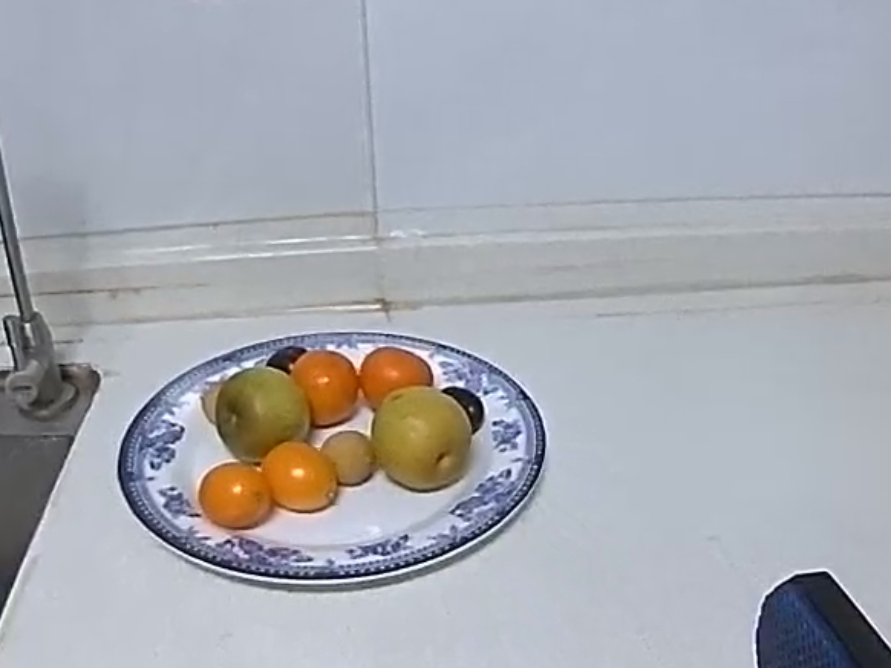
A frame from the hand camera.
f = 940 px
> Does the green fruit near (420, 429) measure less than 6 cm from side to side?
yes
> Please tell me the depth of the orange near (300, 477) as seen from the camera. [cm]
It's about 43.8 cm away.
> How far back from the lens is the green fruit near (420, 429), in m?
Its depth is about 0.441 m.
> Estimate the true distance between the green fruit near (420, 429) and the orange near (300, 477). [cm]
They're about 6.1 cm apart.
